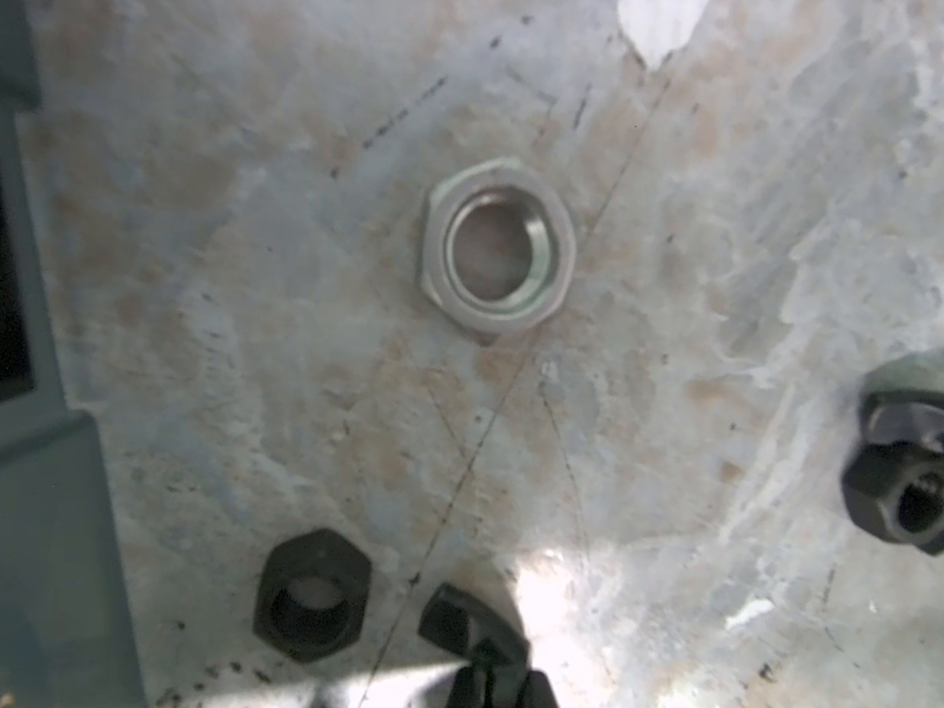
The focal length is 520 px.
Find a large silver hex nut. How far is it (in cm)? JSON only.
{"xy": [496, 272], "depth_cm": 8.7}
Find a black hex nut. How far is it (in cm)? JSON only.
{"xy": [313, 593], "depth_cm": 9.2}
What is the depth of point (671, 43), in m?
0.085
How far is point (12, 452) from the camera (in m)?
0.062
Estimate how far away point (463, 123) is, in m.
0.082
